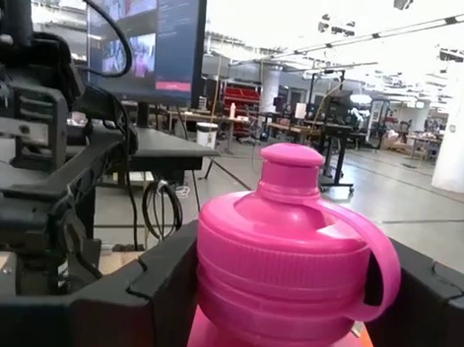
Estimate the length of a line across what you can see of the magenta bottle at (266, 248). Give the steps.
Real span ≈ 4.8 cm
Edges: (197, 248), (393, 248)
Span in the image = 393 − 197 = 196 px
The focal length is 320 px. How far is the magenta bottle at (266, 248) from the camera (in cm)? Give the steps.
Depth = focal length × real span ÷ span in the image = 320 × 4.8 ÷ 196 = 7.8 cm
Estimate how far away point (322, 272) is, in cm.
7.1
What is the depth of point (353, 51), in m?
5.932
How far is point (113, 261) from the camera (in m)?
0.547
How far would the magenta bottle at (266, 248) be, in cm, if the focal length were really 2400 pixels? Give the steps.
Depth = focal length × real span ÷ span in the image = 2400 × 4.8 ÷ 196 = 58.8 cm
